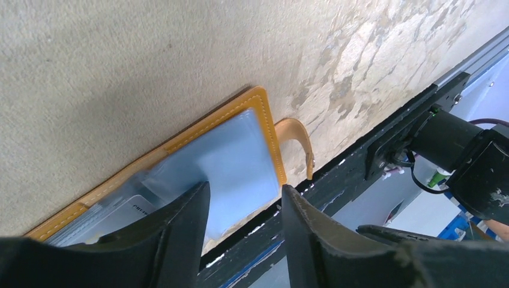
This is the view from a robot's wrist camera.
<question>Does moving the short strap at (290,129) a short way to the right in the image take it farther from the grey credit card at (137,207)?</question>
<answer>yes</answer>
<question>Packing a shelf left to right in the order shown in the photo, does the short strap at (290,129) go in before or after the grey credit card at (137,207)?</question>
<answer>after</answer>
